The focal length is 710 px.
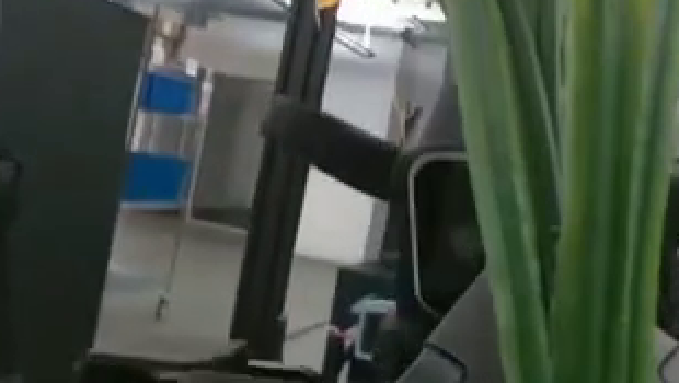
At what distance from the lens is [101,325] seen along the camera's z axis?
13.690 ft

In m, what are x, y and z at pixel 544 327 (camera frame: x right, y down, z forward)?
(0.022, 0.015, 0.073)

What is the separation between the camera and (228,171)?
5018mm

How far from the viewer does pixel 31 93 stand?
254.7cm

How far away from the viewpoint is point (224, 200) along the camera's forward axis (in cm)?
501.9

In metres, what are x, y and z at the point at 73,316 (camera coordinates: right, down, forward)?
(-1.020, 0.486, 2.997)

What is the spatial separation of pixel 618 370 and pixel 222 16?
5.158 meters

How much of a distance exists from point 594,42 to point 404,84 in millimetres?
4744

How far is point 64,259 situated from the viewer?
113.65 inches

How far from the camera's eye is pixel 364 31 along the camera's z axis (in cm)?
488.5

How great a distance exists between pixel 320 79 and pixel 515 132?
23.78 inches

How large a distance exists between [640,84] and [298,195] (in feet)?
1.974

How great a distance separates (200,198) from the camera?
5.039 metres

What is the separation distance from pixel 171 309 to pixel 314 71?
407.5 cm

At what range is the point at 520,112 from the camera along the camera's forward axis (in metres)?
0.075

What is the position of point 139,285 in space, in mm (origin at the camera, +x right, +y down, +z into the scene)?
(-1221, 585, 4713)

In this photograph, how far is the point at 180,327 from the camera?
4349mm
